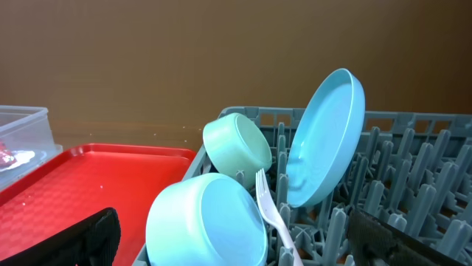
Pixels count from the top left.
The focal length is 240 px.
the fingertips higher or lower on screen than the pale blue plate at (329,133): lower
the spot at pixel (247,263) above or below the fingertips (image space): below
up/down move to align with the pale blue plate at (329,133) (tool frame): 7.1 cm down
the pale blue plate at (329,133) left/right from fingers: 13.4 cm right
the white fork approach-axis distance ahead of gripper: 11.3 cm
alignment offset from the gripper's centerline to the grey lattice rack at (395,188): 22.6 cm right, 13.8 cm down
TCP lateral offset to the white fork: 3.8 cm right
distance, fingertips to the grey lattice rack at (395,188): 33.2 cm
